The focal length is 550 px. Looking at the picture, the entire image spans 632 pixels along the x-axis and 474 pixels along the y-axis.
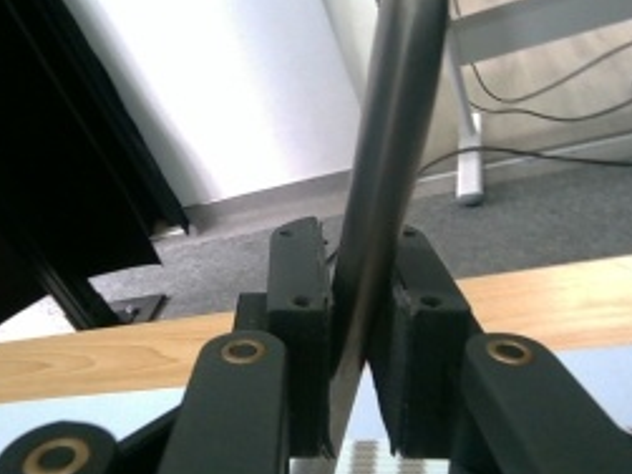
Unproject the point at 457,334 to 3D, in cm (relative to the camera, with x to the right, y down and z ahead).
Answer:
(2.0, 1.4, 7.9)

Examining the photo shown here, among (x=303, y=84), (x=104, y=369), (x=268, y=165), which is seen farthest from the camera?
(x=268, y=165)

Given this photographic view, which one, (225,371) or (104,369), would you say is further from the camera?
(104,369)

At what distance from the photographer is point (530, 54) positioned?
7.008 ft

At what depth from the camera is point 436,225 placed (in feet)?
4.922

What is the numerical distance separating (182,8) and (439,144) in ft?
3.012

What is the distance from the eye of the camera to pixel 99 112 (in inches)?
66.96

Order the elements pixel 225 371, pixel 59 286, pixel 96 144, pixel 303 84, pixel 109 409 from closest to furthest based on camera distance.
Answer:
1. pixel 225 371
2. pixel 109 409
3. pixel 96 144
4. pixel 59 286
5. pixel 303 84

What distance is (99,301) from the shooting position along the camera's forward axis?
1.597 meters

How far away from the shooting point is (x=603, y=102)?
5.474 ft

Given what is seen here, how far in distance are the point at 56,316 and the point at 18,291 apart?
0.446 feet

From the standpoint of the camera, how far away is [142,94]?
1765 mm

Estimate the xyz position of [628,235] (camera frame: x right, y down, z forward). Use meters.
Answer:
(0.677, -0.003, 1.207)

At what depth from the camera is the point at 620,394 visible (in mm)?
238

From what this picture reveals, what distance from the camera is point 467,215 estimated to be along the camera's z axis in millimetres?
1484

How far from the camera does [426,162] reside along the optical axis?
5.820ft

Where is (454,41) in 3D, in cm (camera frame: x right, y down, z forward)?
(40.9, -57.8, 162.9)

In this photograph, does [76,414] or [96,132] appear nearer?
[76,414]

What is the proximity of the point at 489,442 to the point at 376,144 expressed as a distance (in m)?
0.041

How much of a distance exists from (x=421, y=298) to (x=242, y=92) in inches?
66.61

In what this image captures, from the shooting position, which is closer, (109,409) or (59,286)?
(109,409)

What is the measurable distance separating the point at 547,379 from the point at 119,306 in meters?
1.811

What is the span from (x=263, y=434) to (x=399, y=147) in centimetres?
4.2
